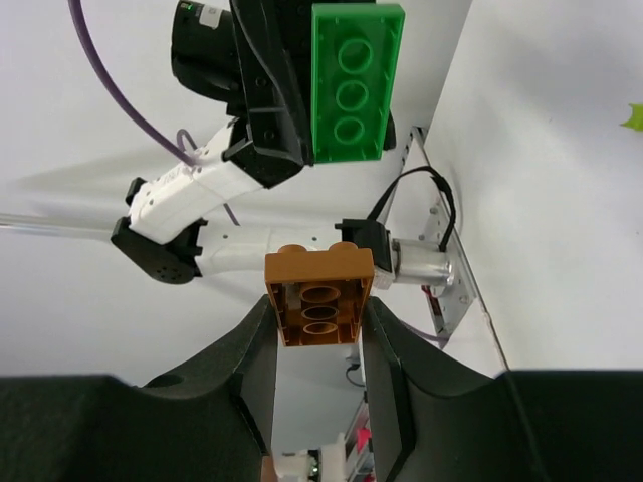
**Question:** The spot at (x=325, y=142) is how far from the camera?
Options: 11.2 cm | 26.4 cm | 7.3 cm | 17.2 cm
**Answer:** 17.2 cm

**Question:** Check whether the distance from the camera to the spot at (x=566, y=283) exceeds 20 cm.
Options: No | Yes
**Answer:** Yes

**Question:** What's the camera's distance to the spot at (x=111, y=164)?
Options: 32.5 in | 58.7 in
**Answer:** 32.5 in

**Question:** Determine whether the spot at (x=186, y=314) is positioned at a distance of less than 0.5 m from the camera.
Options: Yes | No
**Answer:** No

